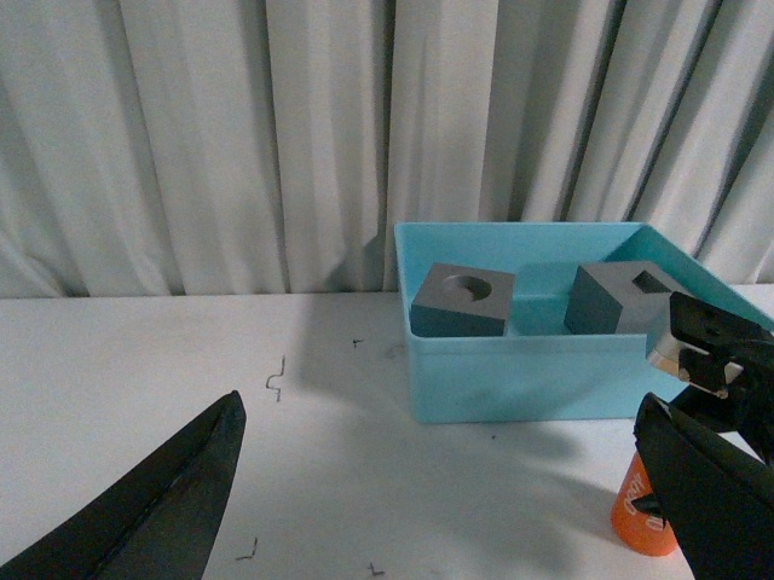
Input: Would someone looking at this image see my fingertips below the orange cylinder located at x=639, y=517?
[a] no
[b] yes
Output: [a]
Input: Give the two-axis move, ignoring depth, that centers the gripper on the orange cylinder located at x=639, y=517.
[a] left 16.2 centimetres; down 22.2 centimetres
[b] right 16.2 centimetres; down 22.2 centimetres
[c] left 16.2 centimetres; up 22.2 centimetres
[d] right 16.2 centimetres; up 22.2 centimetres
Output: [b]
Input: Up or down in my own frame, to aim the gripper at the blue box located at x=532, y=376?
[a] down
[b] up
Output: [a]
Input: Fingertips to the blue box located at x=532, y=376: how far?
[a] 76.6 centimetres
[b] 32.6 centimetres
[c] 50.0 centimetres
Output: [b]
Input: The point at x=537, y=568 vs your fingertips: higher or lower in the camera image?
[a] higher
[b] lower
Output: [b]
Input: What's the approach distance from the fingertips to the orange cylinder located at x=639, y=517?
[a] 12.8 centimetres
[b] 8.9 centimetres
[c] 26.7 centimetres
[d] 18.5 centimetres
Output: [a]
